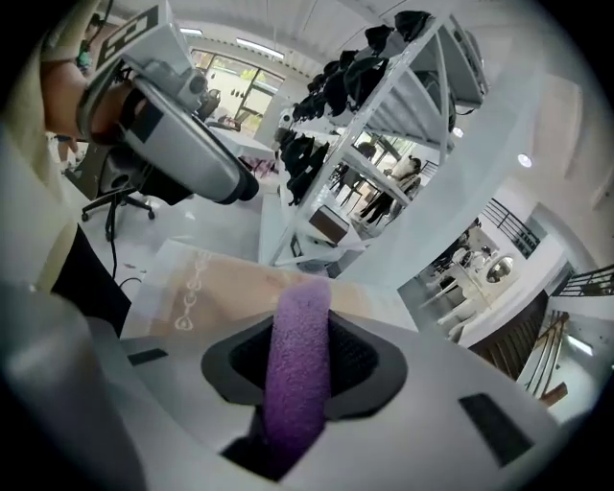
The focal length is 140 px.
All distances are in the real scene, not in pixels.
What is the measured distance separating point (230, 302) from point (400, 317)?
0.41m

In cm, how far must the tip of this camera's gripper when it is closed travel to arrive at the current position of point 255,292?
11.5

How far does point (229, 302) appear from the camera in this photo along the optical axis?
0.540ft

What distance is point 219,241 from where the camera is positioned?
3.564 feet

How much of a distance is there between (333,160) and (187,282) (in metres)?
0.52

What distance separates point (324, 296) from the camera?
96 mm

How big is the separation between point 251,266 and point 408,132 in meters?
1.25

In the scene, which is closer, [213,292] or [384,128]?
[213,292]

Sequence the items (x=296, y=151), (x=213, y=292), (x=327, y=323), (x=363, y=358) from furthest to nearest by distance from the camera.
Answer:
(x=296, y=151) → (x=213, y=292) → (x=327, y=323) → (x=363, y=358)

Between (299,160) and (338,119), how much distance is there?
142.2cm

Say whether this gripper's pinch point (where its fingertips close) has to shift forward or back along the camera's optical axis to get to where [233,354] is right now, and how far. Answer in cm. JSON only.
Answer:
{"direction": "back", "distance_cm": 5.7}

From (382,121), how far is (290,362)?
1405mm

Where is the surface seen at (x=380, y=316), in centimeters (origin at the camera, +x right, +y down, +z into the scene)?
(16.9, 17.8, 29.4)

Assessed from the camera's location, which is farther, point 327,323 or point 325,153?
point 325,153

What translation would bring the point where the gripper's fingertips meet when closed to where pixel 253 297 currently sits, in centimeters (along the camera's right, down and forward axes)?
(-6.9, 2.7, 8.2)

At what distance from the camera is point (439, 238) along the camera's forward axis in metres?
0.50

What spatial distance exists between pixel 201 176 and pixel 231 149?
4.923ft

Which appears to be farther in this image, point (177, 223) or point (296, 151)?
point (177, 223)

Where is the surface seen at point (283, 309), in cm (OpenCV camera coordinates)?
(-1.5, 4.3, 8.5)

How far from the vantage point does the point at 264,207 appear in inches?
57.95

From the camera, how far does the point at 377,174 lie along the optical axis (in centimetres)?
54.7

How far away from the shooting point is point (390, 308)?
338 mm

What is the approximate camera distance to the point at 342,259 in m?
1.29

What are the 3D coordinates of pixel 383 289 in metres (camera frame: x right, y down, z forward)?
(0.223, 0.143, 0.389)

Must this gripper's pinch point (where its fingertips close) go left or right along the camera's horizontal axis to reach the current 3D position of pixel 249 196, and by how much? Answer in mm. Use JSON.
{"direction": "left", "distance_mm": 45}

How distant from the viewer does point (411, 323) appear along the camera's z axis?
0.33 meters

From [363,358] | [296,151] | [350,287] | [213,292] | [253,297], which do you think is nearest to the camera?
[363,358]
